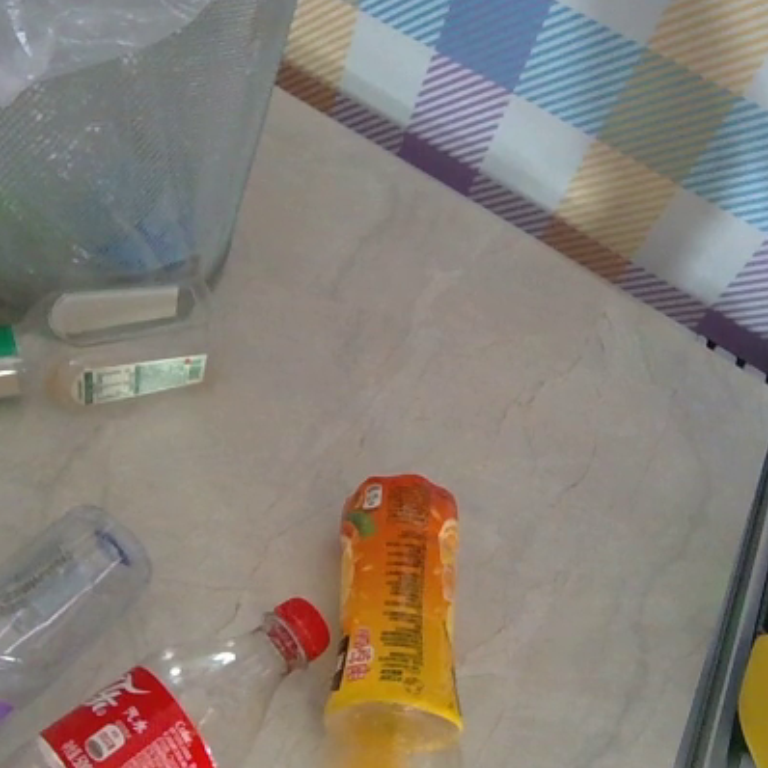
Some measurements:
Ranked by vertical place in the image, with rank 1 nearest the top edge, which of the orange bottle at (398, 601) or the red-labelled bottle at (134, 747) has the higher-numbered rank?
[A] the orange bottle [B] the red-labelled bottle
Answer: B
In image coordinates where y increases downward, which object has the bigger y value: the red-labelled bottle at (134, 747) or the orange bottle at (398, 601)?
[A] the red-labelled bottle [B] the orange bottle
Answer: A
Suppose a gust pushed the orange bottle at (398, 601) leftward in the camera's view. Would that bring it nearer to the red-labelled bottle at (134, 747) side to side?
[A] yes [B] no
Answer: A
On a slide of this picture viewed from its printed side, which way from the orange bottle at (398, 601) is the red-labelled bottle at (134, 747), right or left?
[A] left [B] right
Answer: A
